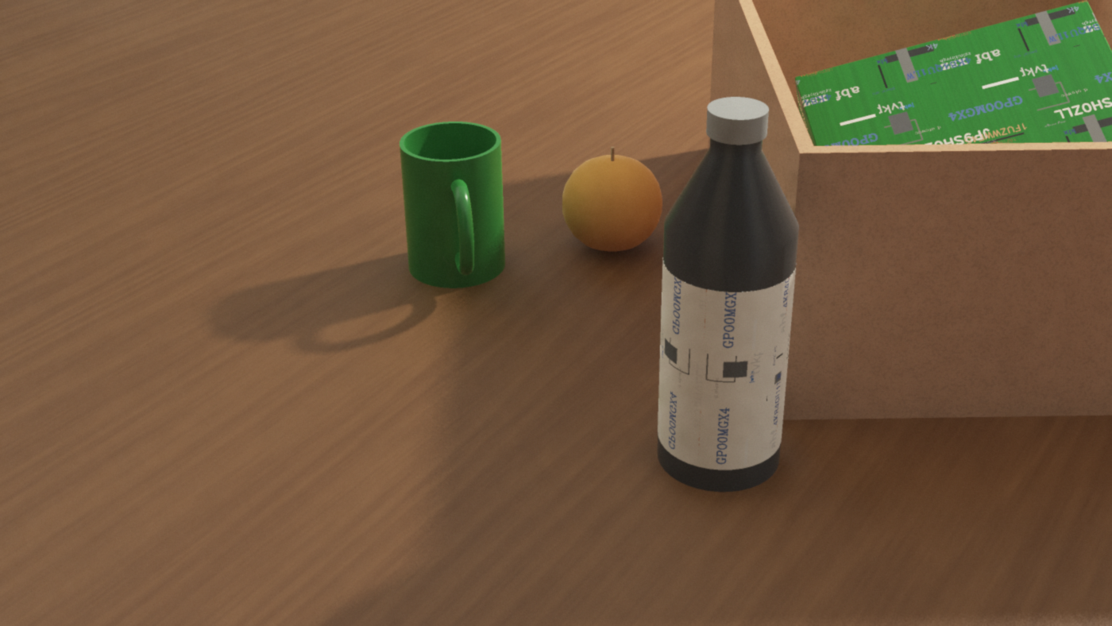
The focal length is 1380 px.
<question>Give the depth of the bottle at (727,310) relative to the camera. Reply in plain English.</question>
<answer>69cm.</answer>
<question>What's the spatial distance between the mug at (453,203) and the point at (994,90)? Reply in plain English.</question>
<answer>37cm</answer>
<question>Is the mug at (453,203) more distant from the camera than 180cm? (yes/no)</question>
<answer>no</answer>
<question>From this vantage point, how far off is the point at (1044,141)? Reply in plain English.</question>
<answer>Roughly 88cm from the viewpoint.</answer>
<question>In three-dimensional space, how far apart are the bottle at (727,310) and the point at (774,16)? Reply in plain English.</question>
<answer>Around 47cm.</answer>
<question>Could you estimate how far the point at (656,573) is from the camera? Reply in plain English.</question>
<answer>I'd say 70cm.</answer>
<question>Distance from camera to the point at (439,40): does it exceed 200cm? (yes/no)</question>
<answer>no</answer>
